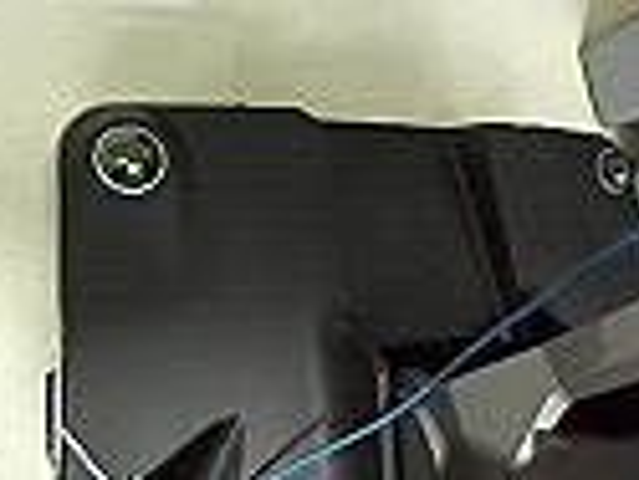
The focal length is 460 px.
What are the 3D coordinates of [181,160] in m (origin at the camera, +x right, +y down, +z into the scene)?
(-0.113, -0.065, 0.379)

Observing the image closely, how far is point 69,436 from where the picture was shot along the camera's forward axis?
0.320m

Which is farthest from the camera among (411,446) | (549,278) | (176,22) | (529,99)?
(529,99)

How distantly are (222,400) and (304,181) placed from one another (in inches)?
7.66

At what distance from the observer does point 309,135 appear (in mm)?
422

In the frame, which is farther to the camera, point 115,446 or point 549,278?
point 549,278

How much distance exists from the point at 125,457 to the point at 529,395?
0.275 meters

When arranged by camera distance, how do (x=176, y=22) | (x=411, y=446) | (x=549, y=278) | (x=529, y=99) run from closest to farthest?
1. (x=411, y=446)
2. (x=549, y=278)
3. (x=176, y=22)
4. (x=529, y=99)

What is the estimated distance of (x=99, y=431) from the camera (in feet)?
1.081

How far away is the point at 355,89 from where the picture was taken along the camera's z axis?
79.4cm

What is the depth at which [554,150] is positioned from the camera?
54.1cm

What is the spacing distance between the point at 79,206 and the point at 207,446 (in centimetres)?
29.1

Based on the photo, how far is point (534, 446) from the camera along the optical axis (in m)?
0.257

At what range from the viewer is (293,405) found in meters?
0.364

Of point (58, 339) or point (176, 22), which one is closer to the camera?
point (58, 339)

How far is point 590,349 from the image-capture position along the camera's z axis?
254mm

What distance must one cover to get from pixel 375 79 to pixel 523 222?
0.424m

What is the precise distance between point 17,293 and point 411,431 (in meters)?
0.505

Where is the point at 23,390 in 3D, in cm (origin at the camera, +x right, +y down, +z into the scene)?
(-35.9, 18.3, 55.6)

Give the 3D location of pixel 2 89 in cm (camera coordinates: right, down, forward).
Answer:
(-40.9, -19.5, 59.2)

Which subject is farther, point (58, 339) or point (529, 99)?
point (529, 99)

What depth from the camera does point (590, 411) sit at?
0.263m

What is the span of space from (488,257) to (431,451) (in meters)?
0.255
